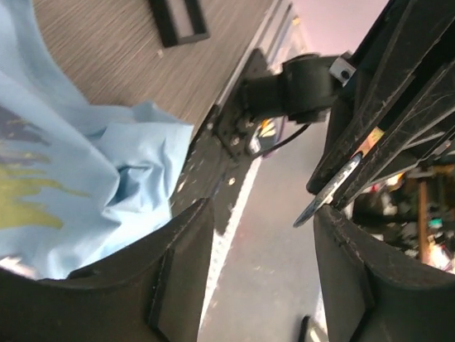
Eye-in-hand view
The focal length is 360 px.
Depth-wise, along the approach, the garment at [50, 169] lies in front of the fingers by 0.066 m.
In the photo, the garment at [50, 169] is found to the left of the gripper.
